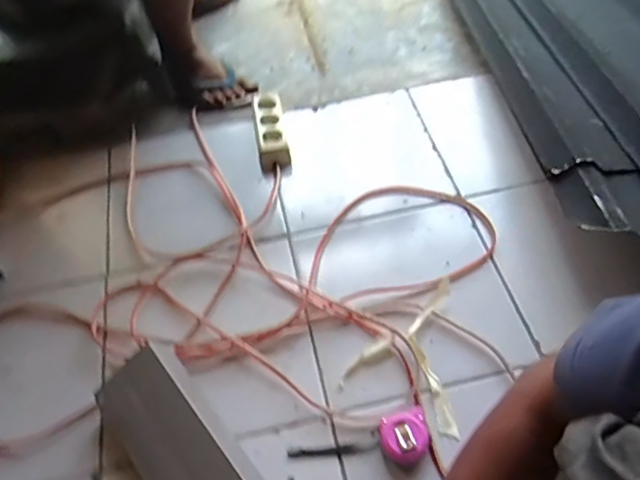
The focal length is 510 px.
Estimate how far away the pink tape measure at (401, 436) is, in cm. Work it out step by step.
Endpoints: (408, 408), (408, 468)
Real size ≈ 7.5 cm
Size in the image = 468 − 408 = 60 px
Depth = focal length × real size ÷ size in the image = 510 × 7.5 ÷ 60 = 63.8 cm
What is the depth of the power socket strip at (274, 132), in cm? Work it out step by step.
Endpoints: (259, 92), (273, 171)
Real size ≈ 15.1 cm
Size in the image = √((273 − 259)² + (171 − 92)²) = 80 px
Depth = focal length × real size ÷ size in the image = 510 × 15.1 ÷ 80 = 96.3 cm
